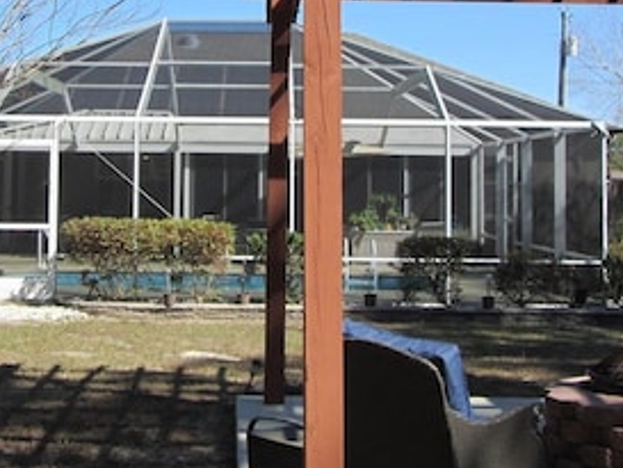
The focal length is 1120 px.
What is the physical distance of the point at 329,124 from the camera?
3846 millimetres

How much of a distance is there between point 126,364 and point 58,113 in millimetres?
6303

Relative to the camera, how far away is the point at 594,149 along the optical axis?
1493 centimetres

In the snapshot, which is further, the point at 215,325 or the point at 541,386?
the point at 215,325

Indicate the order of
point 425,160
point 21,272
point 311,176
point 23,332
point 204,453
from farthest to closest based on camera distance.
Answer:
point 425,160, point 21,272, point 23,332, point 204,453, point 311,176

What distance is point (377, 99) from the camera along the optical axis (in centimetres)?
1581

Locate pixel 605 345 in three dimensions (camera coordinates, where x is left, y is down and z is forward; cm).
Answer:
(-286, 107, 1126)

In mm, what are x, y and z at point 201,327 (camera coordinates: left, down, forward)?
(1184, 995, 12124)

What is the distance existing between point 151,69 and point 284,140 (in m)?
9.35

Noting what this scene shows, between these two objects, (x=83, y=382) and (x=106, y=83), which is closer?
(x=83, y=382)

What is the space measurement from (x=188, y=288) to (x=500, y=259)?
4.40m

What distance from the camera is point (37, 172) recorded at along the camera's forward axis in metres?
18.6

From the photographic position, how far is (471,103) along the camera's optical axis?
50.9 ft

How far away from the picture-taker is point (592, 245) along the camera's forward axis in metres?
14.9

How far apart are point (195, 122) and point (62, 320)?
11.1ft

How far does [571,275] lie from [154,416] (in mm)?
7765

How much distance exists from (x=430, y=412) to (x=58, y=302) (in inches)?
395

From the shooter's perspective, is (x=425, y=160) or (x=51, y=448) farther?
(x=425, y=160)

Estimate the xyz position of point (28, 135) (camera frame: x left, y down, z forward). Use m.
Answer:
(3.91, -1.35, 15.19)

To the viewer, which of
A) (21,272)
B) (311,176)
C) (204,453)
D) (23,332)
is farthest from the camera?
(21,272)

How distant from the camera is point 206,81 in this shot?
15964mm

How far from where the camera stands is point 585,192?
15032 millimetres

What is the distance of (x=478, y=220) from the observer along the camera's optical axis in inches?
740
